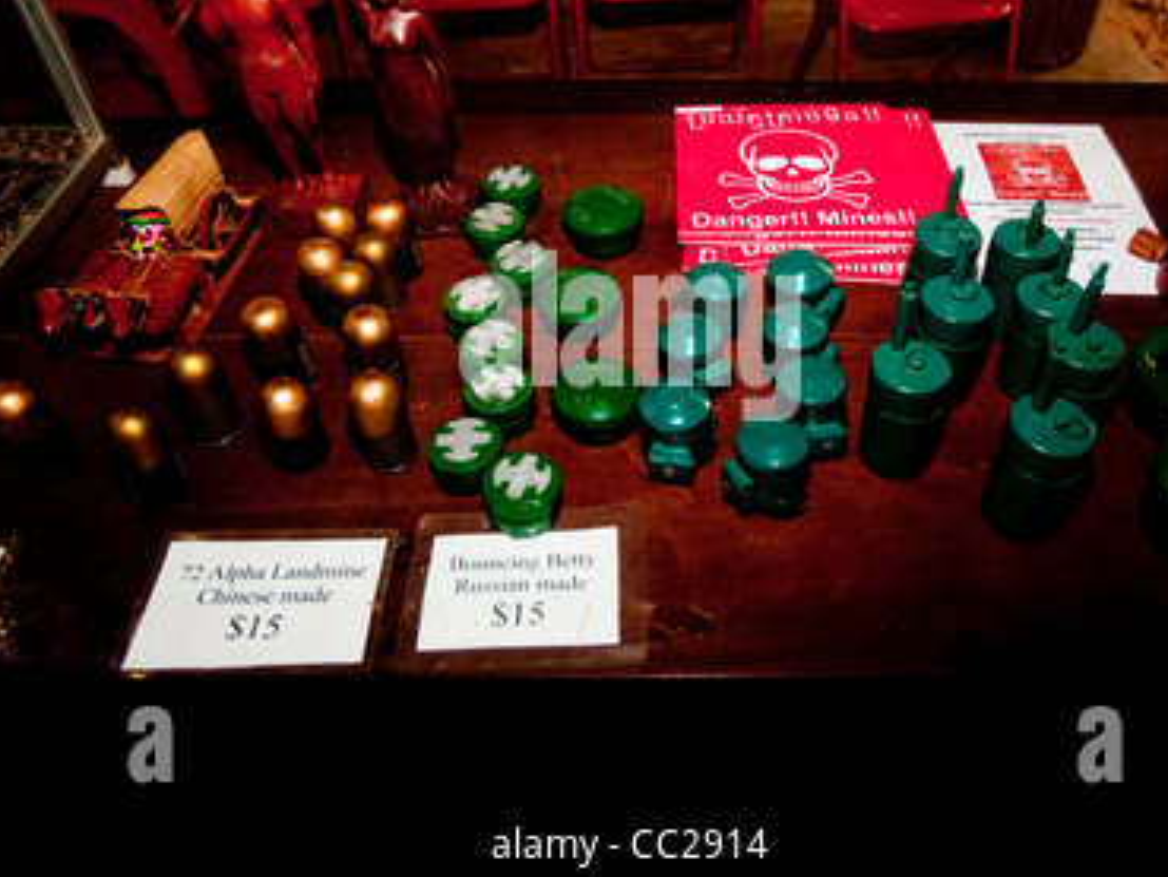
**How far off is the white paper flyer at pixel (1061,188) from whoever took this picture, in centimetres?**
In this image, the depth of the white paper flyer at pixel (1061,188) is roughly 103.7 cm.

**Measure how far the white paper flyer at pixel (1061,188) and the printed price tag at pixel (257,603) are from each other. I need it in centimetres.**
The vector from the white paper flyer at pixel (1061,188) to the printed price tag at pixel (257,603) has a length of 84.2 cm.

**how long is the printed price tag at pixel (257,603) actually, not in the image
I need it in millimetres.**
Lengthwise, the printed price tag at pixel (257,603) comes in at around 177 mm.

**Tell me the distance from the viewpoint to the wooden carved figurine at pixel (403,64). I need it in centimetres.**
The camera sees the wooden carved figurine at pixel (403,64) at a depth of 88.0 cm.

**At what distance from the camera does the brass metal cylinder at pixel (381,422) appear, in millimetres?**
The estimated depth of the brass metal cylinder at pixel (381,422) from the camera is 783 mm.

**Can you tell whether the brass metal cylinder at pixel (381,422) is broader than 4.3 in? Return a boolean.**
False

